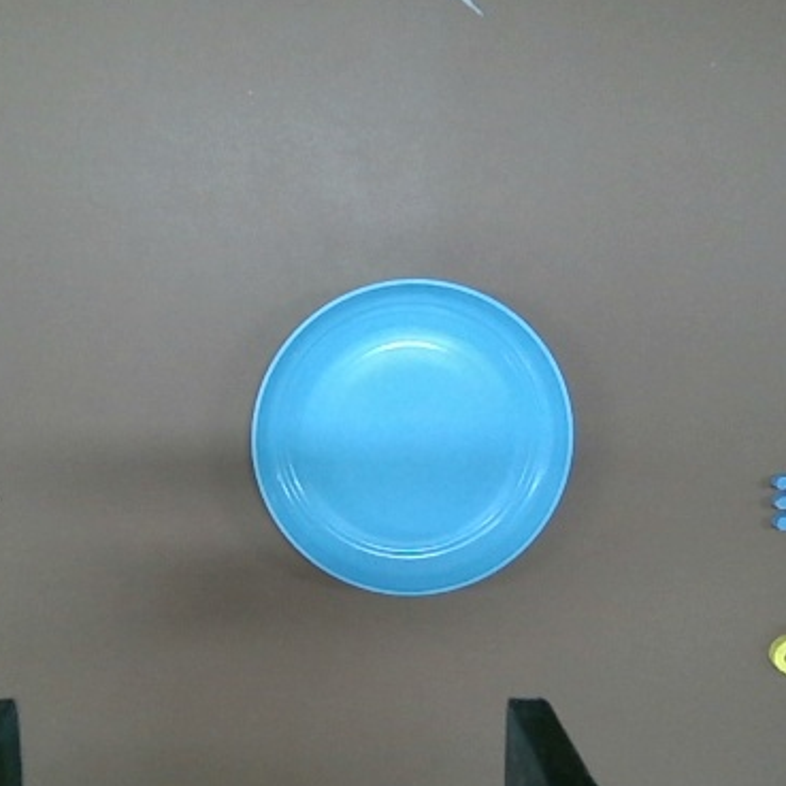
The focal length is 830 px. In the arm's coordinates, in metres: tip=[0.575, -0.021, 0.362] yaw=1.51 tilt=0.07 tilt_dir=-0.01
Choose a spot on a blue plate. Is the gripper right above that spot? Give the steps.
Blue plate: at (412, 429)
Spot straight below the gripper: (299, 412)
Error right in the image ~ 0.071 m
Error up in the image ~ -0.013 m
Image right, in the arm's axes = (cos(yaw), sin(yaw)) = (cos(1.51), sin(1.51)) = (0.061, 0.998)
Image up, in the arm's axes = (-sin(yaw), cos(yaw)) = (-0.998, 0.061)
Move = error right * image right + error up * image up = 0.071 * (0.061, 0.998) + (-0.013) * (-0.998, 0.061) = (0.017, 0.070) m
Goal = tip + move = (0.575, -0.021) + (0.017, 0.070) = (0.592, 0.049) m
Distance to move = sqrt(0.017**2 + 0.070**2) = 0.072 m
Lined up (within 0.02 m)? 0.072 >= 0.02, so no
